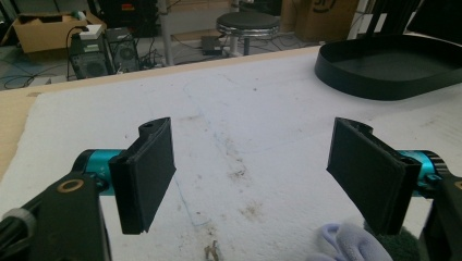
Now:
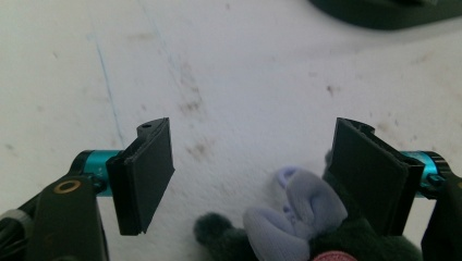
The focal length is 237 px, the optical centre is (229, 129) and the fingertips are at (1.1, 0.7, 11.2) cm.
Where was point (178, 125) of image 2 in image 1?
[229, 190]
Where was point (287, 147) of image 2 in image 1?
[325, 206]
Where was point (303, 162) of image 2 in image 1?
[342, 219]
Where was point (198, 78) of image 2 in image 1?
[240, 150]
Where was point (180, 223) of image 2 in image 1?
out of view
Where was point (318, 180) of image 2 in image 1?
[361, 232]
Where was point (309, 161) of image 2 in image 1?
[347, 218]
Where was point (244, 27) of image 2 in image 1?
[271, 105]
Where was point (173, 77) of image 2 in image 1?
[220, 151]
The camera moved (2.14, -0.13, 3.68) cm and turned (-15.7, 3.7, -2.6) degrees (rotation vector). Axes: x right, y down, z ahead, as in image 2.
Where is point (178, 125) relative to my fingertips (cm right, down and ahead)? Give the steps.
Same point in image 1: (229, 190)
Lens distortion: small
Corrected for the turn = (229, 190) rotated by (15.7, -3.7, 2.6) degrees = (213, 123)
Parallax in x = 213 - 178 = 35 px
Pixels from centre = 213 - 229 = -16 px
Depth = (focal length * move right - pixels from centre * move ahead) / parallax = (237 * 2.14 - (-16) * 3.68) / 35 = (507.18 - (-58.88)) / 35 = 566.06 / 35 = 16.2 cm
Right of the camera = (x - centre x) * depth / focal length = (178 - 229) * 16.2 / 237 = -3.5 cm
Down from the camera = (y - centre y) * depth / focal length = (125 - 129) * 16.2 / 237 = -0.3 cm
From the fingertips = (right, down, depth) - fingertips = (-3.5, -0.3, 16.2) - (1.1, 0.7, 11.2) = (-4.6, -1.0, 5.0) cm
Between the fingers? no
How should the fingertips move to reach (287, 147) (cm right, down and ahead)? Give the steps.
Same point in image 1: (325, 206)
Lens distortion: small, but there's too little parallax to triangulate reliably
Estimated depth: about 15.9 cm
Right of the camera = (x - centre x) * depth / focal length = (287 - 229) * 15.9 / 237 = 3.9 cm
Down from the camera = (y - centre y) * depth / focal length = (147 - 129) * 15.9 / 237 = 1.2 cm
From the fingertips = (right, down, depth) - fingertips = (3.9, 1.2, 15.9) - (1.1, 0.7, 11.2) = (2.8, 0.5, 4.7) cm
Between the fingers? no
